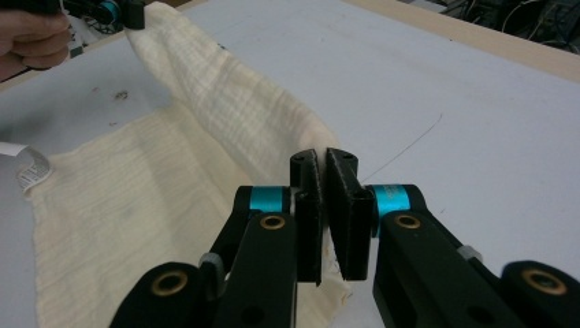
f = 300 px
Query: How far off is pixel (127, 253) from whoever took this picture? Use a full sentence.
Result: The camera is separated from pixel (127, 253) by 22.3 cm.
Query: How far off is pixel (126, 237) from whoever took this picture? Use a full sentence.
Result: The camera is separated from pixel (126, 237) by 23.3 cm.
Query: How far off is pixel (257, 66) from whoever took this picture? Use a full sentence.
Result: The camera is separated from pixel (257, 66) by 35.8 cm.
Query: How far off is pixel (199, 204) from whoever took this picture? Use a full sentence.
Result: The camera is separated from pixel (199, 204) by 24.2 cm.
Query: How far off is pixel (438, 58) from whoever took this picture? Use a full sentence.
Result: The camera is separated from pixel (438, 58) by 31.4 cm.
